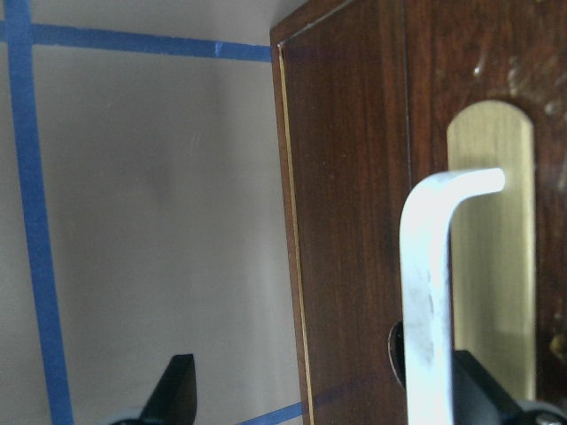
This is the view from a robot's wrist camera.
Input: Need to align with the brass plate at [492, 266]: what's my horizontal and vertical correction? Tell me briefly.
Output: Roughly 5.6 centimeters to the right and 4.3 centimeters up.
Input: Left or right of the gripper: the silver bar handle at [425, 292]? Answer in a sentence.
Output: That's right.
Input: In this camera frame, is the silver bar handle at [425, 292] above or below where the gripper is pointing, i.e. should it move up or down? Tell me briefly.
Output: Direction: up.
